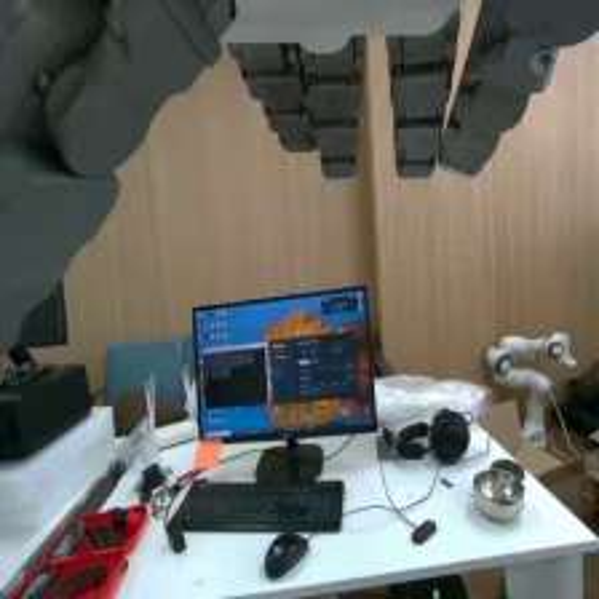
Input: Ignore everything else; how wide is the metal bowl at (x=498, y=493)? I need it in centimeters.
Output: 10.1
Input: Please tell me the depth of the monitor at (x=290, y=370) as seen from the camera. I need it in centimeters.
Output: 111.3
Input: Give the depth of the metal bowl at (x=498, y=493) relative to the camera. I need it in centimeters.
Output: 84.1
